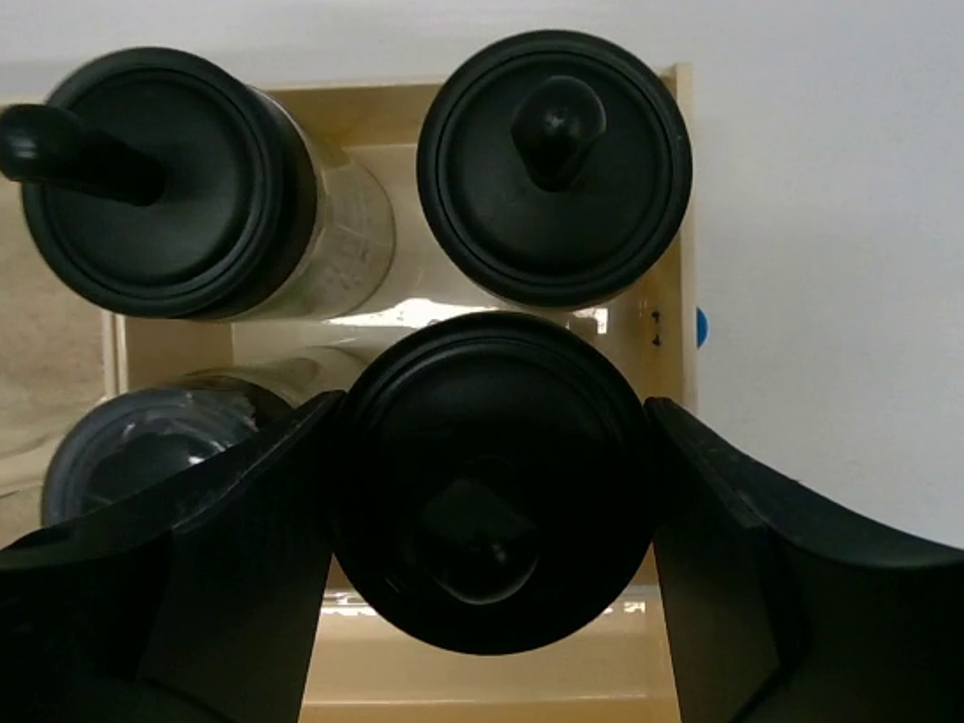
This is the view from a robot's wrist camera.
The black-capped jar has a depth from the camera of 10.9 cm.
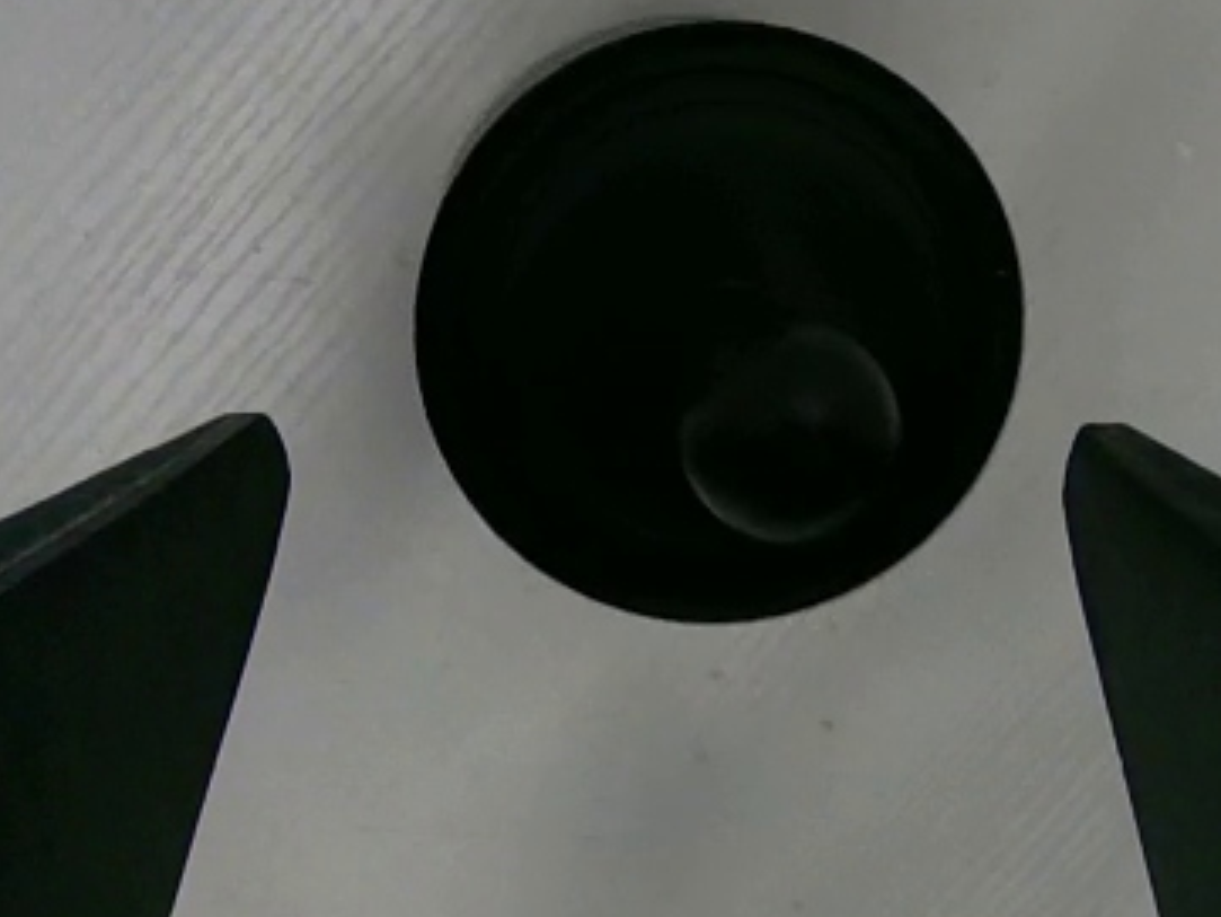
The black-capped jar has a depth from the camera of 11.5 cm.
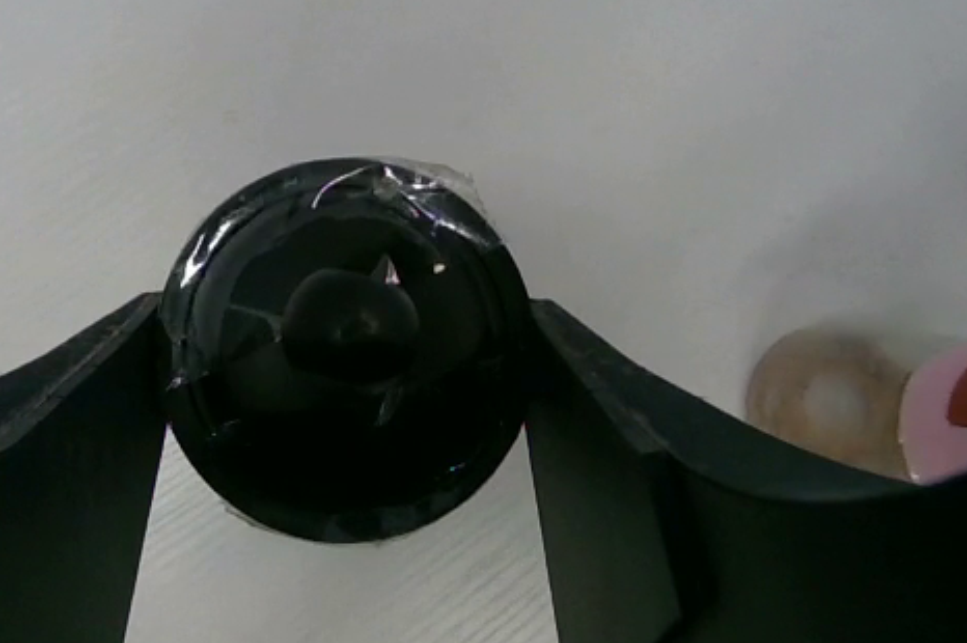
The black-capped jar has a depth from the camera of 11.7 cm.
